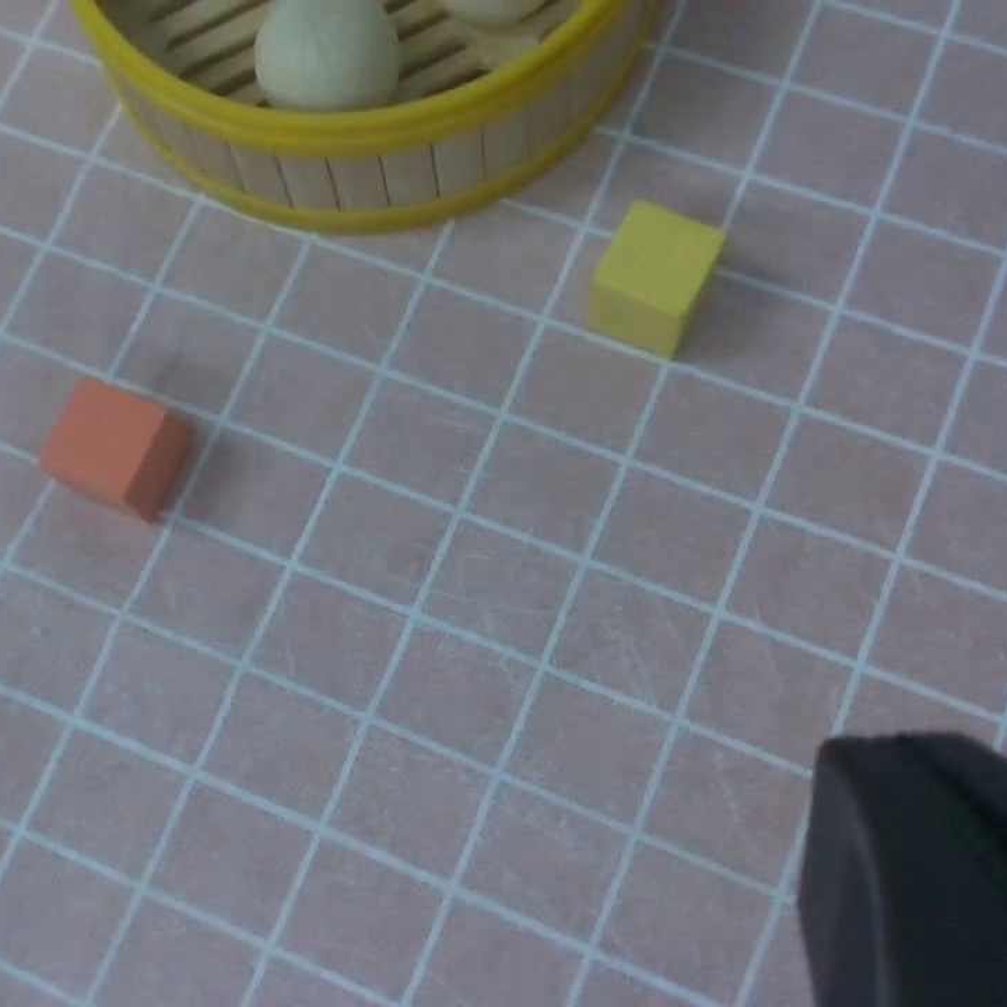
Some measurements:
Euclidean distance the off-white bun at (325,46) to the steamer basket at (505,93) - 6 cm
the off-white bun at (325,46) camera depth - 44 cm
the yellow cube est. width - 3 cm
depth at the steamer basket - 43 cm
